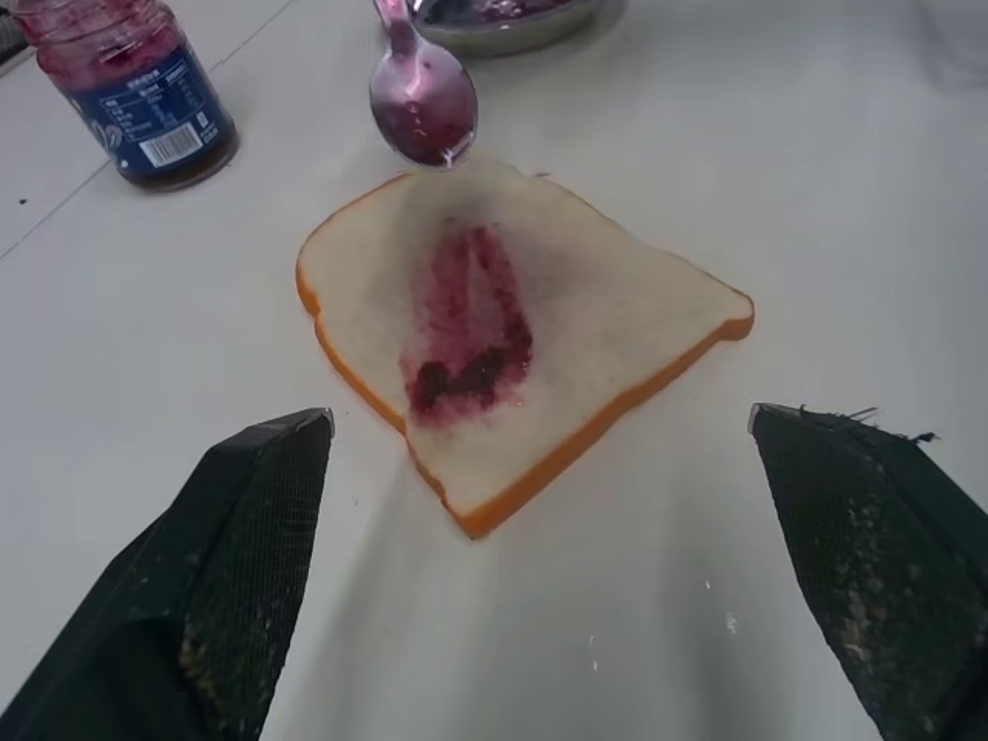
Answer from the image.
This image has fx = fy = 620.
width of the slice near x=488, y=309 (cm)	11
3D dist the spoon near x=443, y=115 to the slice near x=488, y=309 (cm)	6
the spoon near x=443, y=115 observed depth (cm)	18
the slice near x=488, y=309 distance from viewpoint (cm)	20
